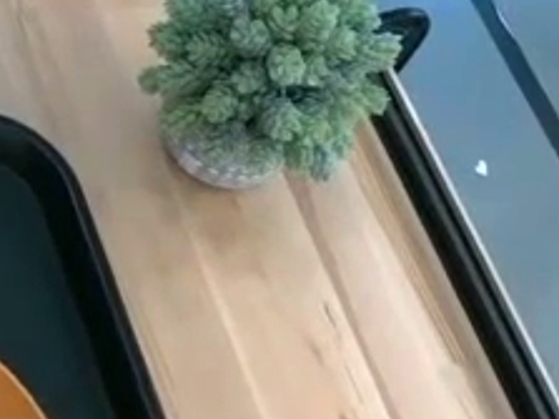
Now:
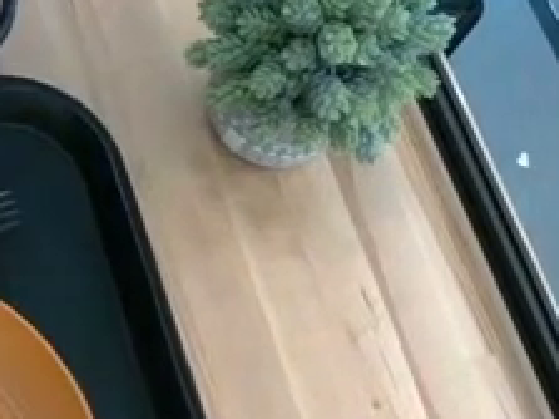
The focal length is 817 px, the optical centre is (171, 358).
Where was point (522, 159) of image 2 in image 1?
[480, 167]
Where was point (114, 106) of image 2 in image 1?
[69, 134]
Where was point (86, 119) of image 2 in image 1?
[42, 147]
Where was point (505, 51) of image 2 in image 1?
[459, 63]
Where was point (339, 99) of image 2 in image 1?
[290, 119]
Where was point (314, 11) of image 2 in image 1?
[262, 34]
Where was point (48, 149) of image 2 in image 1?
[6, 178]
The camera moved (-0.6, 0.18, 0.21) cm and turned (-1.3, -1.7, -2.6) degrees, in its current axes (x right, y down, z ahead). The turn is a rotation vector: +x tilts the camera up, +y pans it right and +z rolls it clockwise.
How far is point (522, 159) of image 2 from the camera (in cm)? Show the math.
Same point in image 1: (480, 167)
Lens distortion: small
Corrected for the turn = (480, 167) rotated by (1.3, 1.7, 2.6) degrees = (519, 160)
Parallax in x = 519 - 522 = -3 px, too small to triangulate
Depth ≈ 182.8 cm
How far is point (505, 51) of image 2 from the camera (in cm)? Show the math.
Same point in image 1: (459, 63)
Lens distortion: small
Corrected for the turn = (459, 63) rotated by (1.3, 1.7, 2.6) degrees = (503, 53)
Parallax in x = 503 - 505 = -2 px, too small to triangulate
Depth ≈ 193.9 cm
